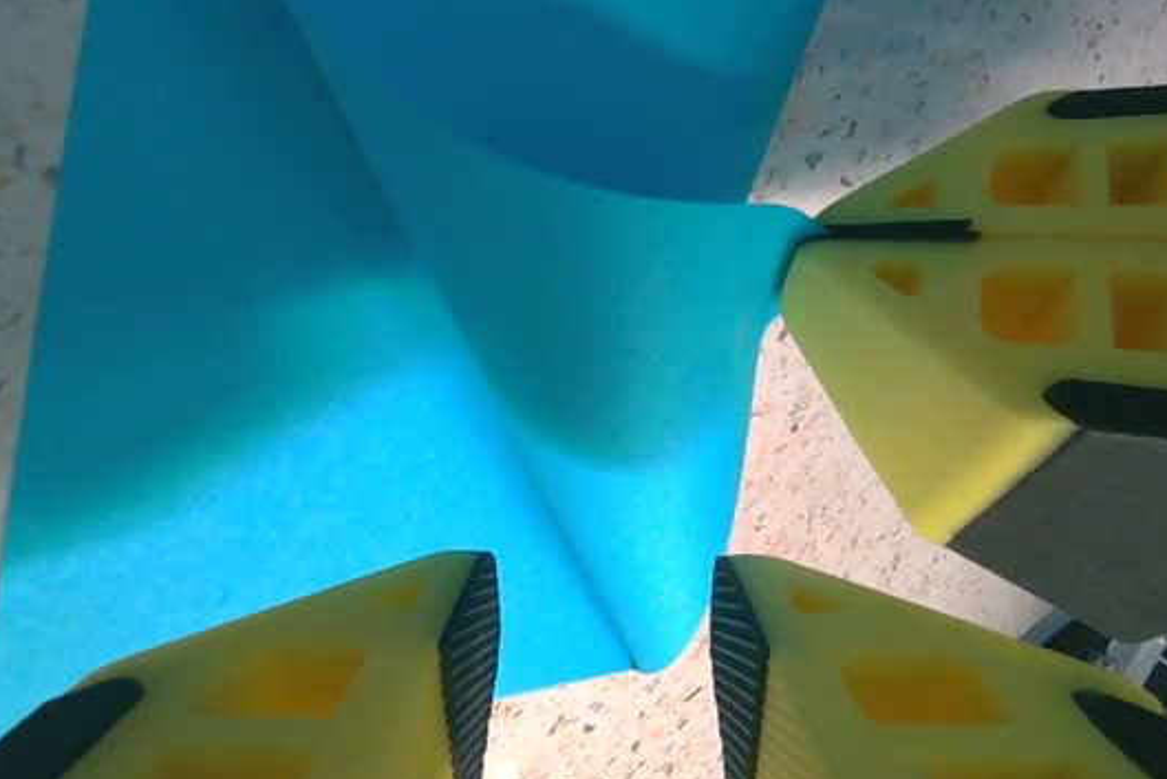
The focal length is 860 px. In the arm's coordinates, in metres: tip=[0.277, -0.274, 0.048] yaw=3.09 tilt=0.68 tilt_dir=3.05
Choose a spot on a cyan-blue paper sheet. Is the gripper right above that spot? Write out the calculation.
Cyan-blue paper sheet: pixel (413, 272)
Where the gripper would land: (434, 422)
Offset right in the picture ≈ -0.001 m
Offset up in the picture ≈ 0.024 m
Picture right, in the arm's axes = (cos(yaw), sin(yaw)) = (cos(3.09), sin(3.09)) = (-0.999, 0.052)
Picture up, in the arm's axes = (-sin(yaw), cos(yaw)) = (-0.052, -0.999)
Move = offset right * picture right + offset up * picture up = -0.001 * (-0.999, 0.052) + 0.024 * (-0.052, -0.999) = (0.000, -0.024) m
Goal = tip + move = (0.277, -0.274) + (0.000, -0.024) = (0.277, -0.298) m
Length of the move = sqrt(0.000^2 + (-0.024)^2) = 0.024 m
Lined up (within 0.02 m)? 0.024 >= 0.02, so no
